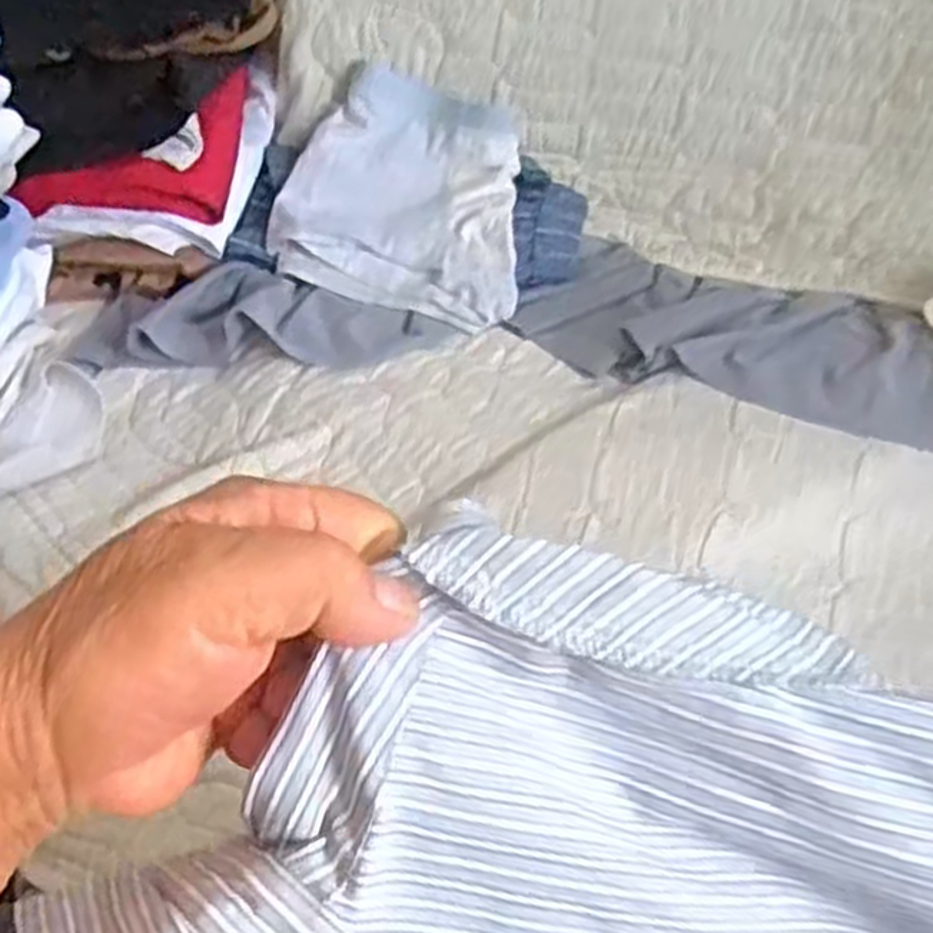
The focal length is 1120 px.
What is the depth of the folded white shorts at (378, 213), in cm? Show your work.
Opposite edges: (271, 208), (518, 298)
True span ≈ 19.4 cm
Span in the image = √((518 - 271)² + (298 - 208)²) = 263 px
Distance from the camera = focal length × true span / span in the image = 1120 × 19.4 / 263 = 82.6 cm
